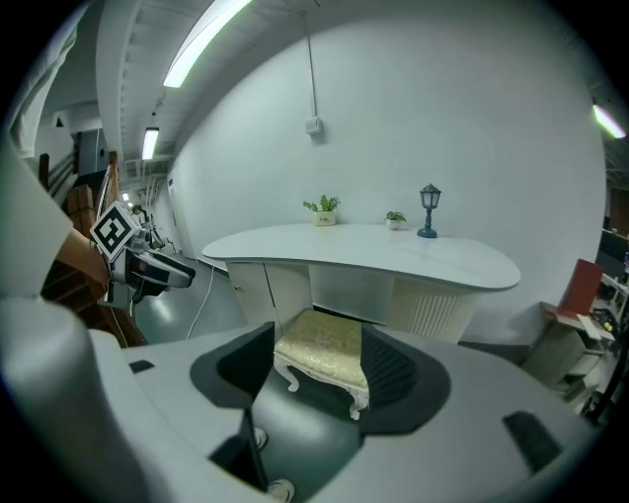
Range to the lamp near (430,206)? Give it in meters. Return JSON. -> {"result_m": 0.45}
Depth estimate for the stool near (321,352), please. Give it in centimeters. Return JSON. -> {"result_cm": 46}
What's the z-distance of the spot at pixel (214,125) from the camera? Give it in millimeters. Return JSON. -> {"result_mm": 1195}
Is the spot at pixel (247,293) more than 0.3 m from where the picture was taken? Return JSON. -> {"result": true}
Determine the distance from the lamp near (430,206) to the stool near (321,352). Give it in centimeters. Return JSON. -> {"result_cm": 64}
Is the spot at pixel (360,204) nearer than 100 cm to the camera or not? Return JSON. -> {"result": true}
